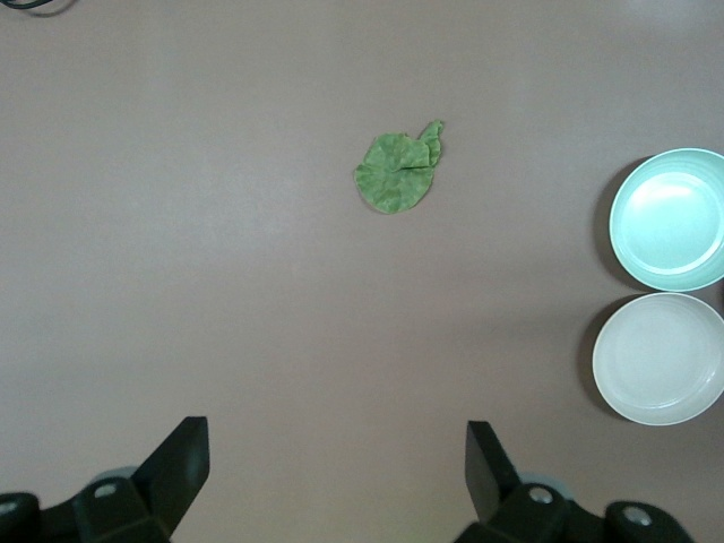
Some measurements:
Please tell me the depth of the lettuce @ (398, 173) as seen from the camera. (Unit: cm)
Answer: 63.6
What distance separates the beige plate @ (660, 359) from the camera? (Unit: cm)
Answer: 64.1
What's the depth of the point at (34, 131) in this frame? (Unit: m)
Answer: 0.659
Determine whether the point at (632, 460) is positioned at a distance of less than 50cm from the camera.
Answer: No.
